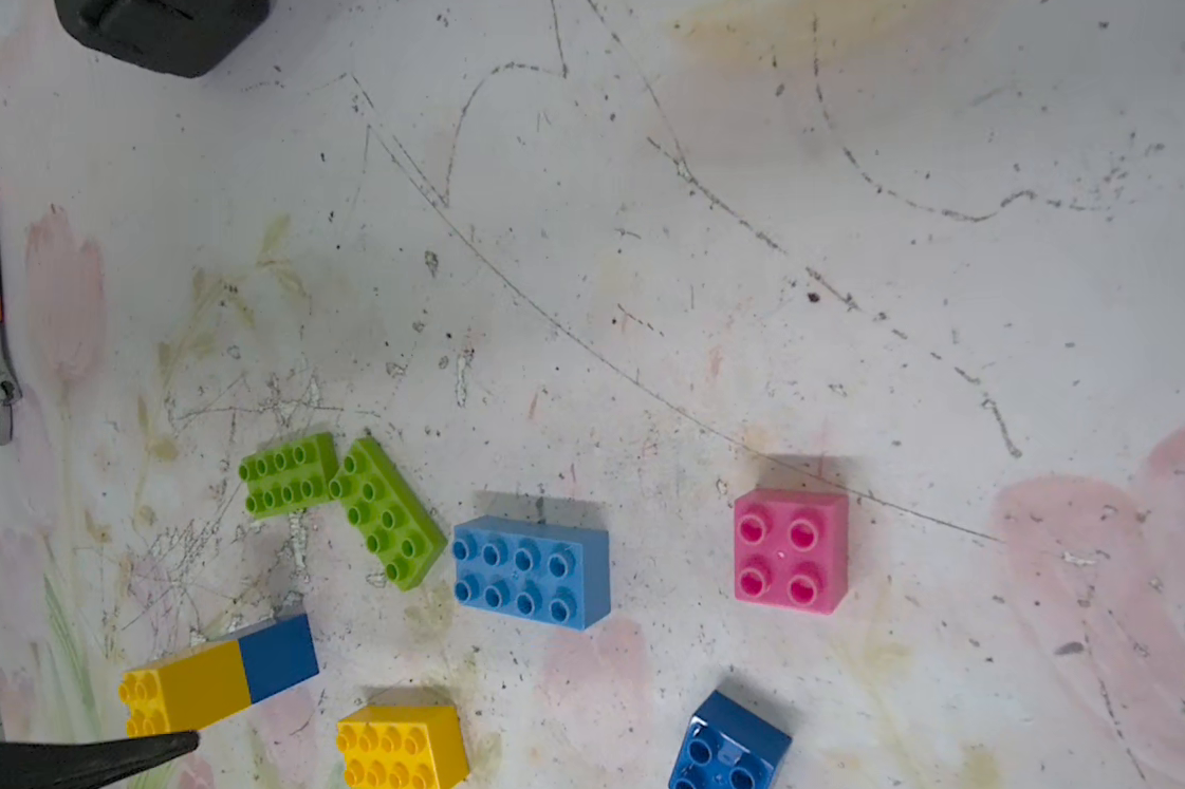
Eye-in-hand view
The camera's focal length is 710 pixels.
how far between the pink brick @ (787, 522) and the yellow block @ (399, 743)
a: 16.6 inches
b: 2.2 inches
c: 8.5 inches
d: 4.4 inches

c

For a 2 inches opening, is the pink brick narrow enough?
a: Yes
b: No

a

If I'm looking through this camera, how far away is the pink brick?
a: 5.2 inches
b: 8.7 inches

b

